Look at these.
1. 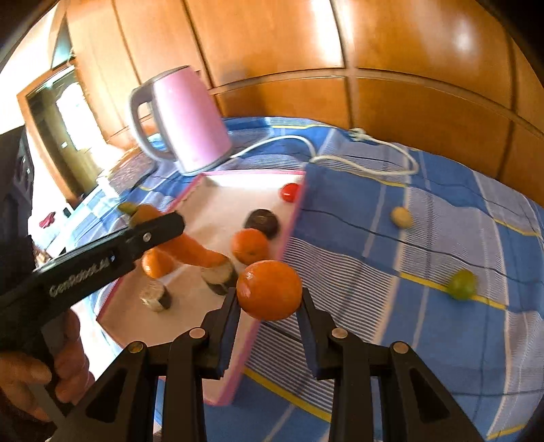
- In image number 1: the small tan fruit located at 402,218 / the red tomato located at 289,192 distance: 14.9 centimeters.
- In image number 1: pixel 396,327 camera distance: 14.7 centimeters.
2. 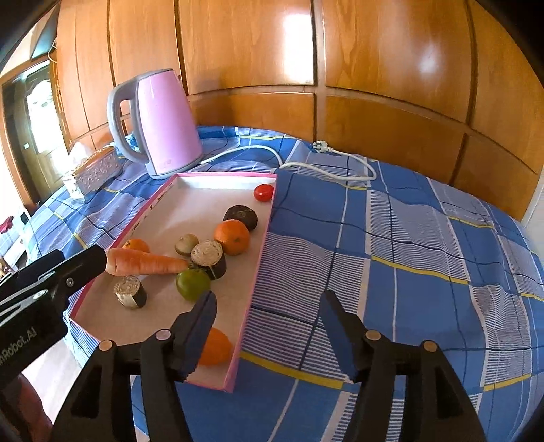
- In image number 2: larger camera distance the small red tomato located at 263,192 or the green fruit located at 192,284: The small red tomato.
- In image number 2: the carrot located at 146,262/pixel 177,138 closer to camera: The carrot located at 146,262.
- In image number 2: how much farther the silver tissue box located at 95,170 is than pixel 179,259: 19.1 centimeters.
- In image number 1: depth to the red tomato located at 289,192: 27.3 centimeters.
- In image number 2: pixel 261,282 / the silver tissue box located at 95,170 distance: 54.8 centimeters.
